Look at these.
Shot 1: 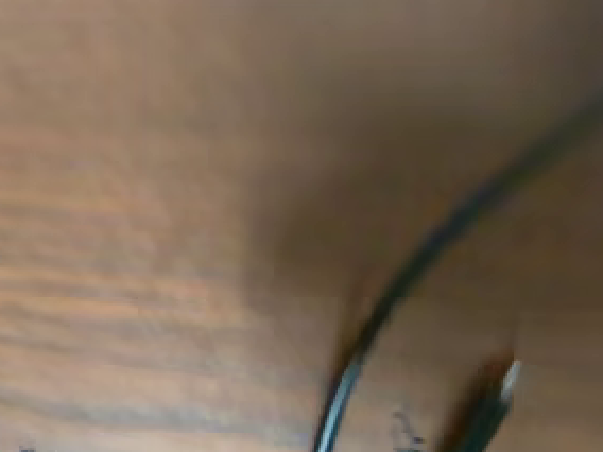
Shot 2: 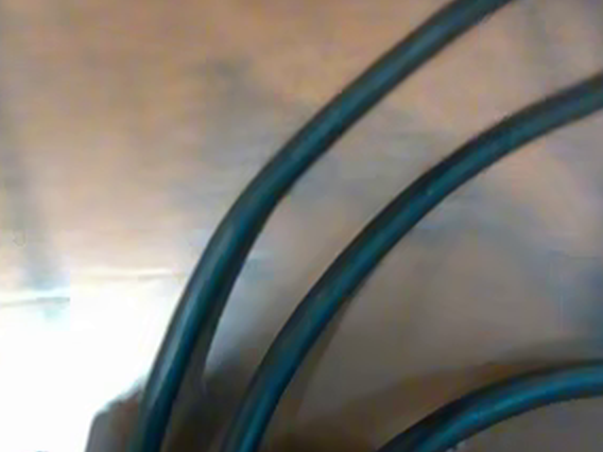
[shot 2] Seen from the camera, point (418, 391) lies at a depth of 99 millimeters.
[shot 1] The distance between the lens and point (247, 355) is 173 millimeters.
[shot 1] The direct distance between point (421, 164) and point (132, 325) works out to 84 millimeters.
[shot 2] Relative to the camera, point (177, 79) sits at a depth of 103 millimeters.
